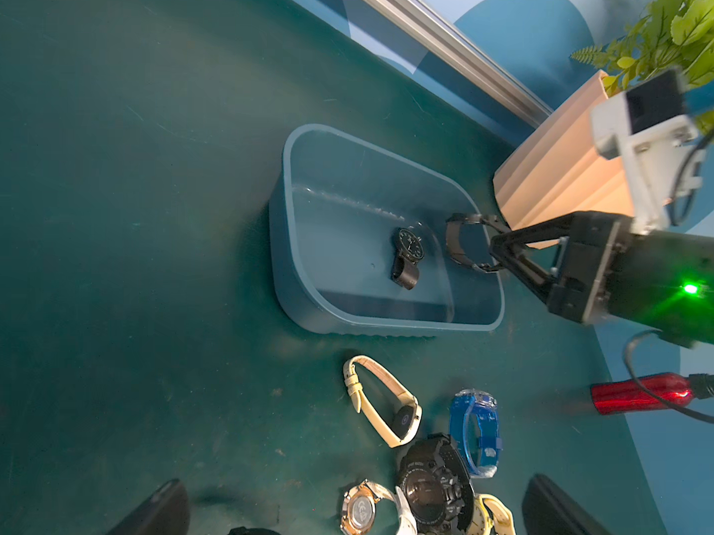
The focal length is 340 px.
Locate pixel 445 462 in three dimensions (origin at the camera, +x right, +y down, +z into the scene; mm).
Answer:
(71, 148, 263)

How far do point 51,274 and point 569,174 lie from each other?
55.7 centimetres

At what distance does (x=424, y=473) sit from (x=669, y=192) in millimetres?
242

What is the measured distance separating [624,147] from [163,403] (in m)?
0.320

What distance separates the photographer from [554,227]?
0.786ft

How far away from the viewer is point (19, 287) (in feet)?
0.609

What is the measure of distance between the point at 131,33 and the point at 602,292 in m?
0.398

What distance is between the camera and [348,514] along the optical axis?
23.6cm

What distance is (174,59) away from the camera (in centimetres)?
29.6

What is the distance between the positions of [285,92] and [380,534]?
15.45 inches

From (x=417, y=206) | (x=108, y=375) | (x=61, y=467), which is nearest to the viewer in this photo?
(x=61, y=467)

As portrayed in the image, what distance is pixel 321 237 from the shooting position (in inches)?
12.36

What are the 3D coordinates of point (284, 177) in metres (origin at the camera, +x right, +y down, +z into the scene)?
(-0.051, -0.058, 0.234)

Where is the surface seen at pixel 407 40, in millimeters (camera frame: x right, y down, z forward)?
(73, -301, 488)

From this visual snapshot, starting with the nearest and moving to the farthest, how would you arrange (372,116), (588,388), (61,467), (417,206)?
(61,467) < (417,206) < (372,116) < (588,388)

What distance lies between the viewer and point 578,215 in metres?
0.220

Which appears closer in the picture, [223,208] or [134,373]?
[134,373]

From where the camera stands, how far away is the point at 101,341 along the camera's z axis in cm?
19.7

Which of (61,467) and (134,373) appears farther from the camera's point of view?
(134,373)

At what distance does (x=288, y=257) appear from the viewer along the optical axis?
225mm

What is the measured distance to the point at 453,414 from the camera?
31.5 centimetres

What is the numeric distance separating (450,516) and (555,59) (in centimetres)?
62.8

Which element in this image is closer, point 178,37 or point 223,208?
point 223,208
